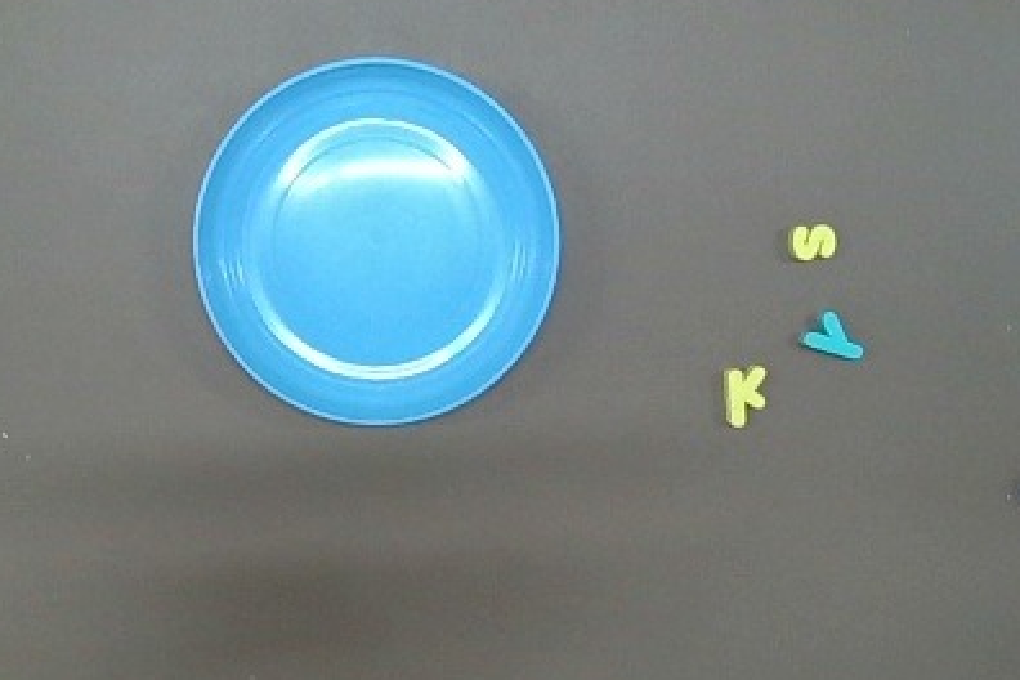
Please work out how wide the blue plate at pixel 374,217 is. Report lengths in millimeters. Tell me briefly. Measured across, the blue plate at pixel 374,217 comes to 197mm.
